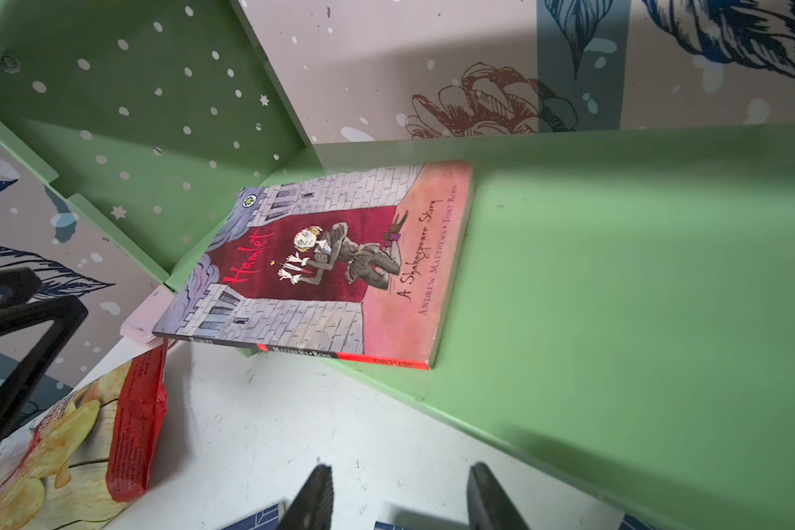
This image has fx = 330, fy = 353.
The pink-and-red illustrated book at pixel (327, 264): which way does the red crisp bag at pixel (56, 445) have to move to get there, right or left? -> Right
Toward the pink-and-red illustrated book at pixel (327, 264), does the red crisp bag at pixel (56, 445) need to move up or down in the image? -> Up
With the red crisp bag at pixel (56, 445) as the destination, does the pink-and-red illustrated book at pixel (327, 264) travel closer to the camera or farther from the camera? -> Farther
